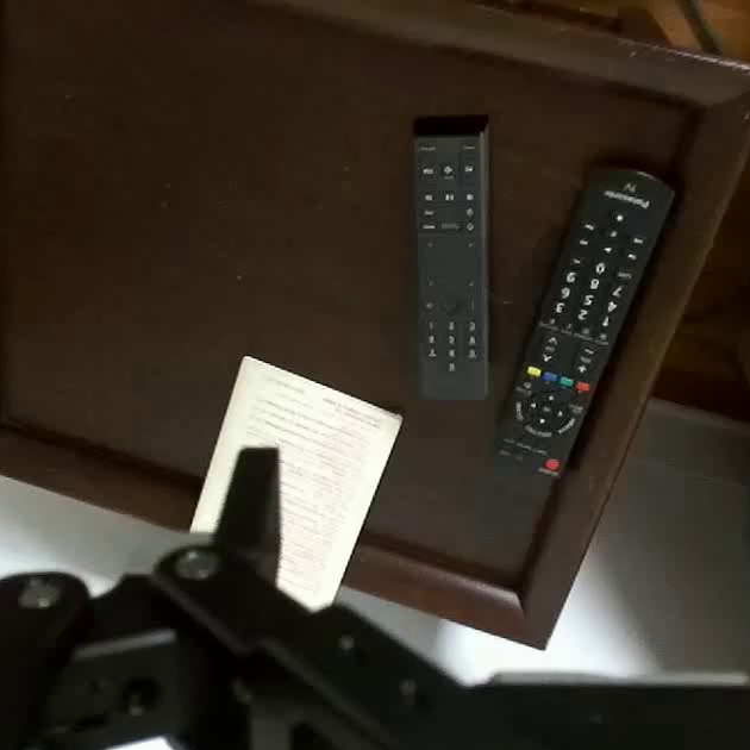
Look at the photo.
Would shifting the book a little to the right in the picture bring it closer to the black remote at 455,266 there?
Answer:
yes
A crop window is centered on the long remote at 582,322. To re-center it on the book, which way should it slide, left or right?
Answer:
left
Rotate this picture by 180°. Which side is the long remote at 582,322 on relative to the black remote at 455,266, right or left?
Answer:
left
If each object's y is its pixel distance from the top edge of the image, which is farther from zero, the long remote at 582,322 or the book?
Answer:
the book
